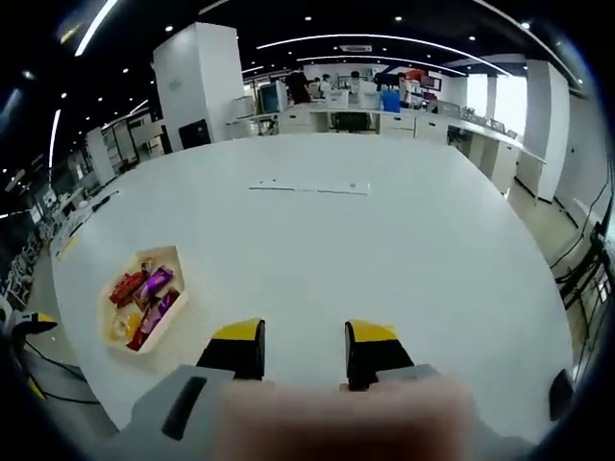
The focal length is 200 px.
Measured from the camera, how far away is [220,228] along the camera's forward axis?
372 millimetres

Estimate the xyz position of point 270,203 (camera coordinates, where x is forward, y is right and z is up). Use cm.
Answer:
(42.2, -7.3, 6.4)

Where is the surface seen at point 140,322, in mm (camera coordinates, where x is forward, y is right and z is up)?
(188, -223, -121)

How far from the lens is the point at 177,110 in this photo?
2249 mm

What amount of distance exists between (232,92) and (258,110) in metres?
0.910

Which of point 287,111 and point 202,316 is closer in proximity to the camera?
point 202,316

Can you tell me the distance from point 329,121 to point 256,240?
3064mm

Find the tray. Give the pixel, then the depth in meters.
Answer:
[146, 300], 0.221 meters

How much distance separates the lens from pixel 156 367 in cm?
16.0

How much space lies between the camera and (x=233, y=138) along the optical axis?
2.832 meters

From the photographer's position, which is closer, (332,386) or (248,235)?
(332,386)

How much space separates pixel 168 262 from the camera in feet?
0.951

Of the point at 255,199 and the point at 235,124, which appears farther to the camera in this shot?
the point at 235,124

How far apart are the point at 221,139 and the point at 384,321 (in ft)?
10.272

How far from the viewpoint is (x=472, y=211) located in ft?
1.093

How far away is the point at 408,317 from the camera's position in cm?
19.8

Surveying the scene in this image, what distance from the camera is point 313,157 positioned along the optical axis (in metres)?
0.619

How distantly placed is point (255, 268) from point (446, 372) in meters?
0.282
